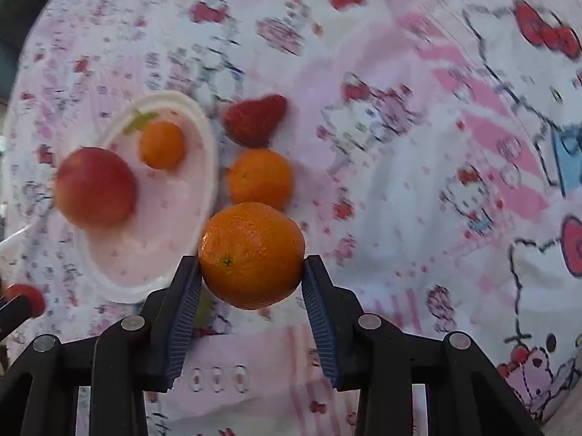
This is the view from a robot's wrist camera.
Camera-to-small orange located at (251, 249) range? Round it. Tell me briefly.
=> 4 inches, roughly.
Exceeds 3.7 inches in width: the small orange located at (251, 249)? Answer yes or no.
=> no
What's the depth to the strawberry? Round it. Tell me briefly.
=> The camera is 8 inches from the strawberry.
